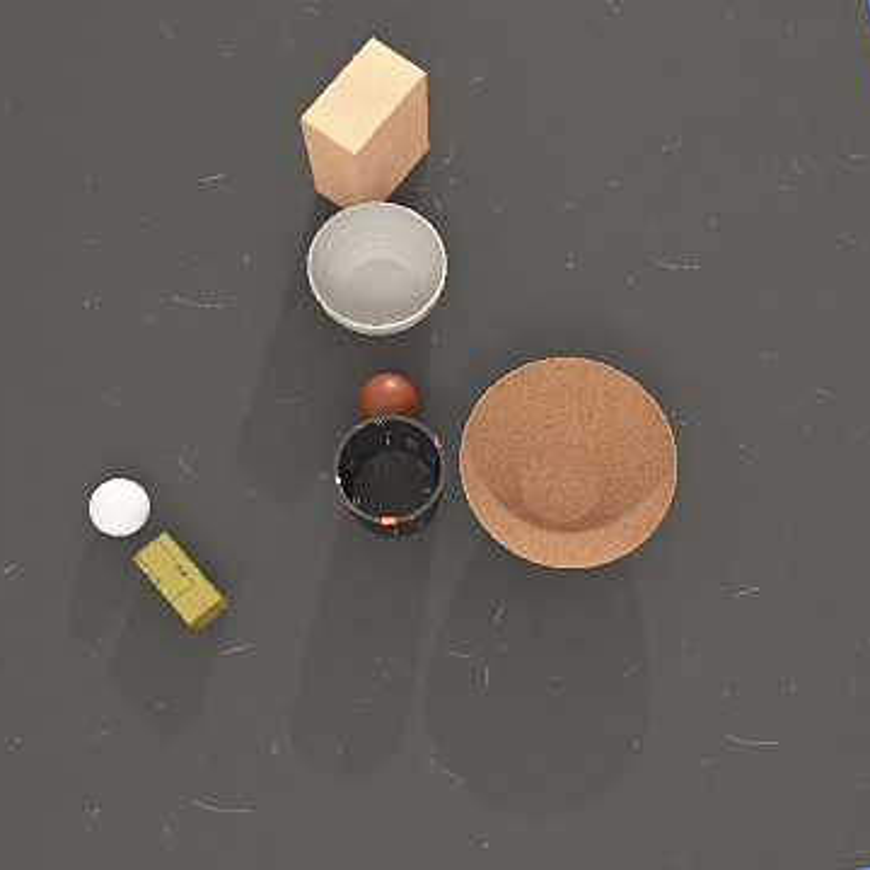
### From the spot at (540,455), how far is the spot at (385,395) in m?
approximately 0.125 m

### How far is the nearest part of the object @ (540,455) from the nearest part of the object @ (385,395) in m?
approximately 0.056 m

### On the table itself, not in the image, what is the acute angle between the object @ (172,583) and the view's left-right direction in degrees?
approximately 49 deg

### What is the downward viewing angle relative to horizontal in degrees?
approximately 74 deg

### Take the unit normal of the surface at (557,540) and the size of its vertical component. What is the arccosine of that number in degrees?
approximately 51 deg

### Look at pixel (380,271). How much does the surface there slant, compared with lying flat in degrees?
approximately 1 deg

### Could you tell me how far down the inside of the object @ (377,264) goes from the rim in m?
approximately 0.044 m

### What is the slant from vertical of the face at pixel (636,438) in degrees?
approximately 35 deg

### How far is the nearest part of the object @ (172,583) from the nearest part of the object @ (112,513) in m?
approximately 0.019 m

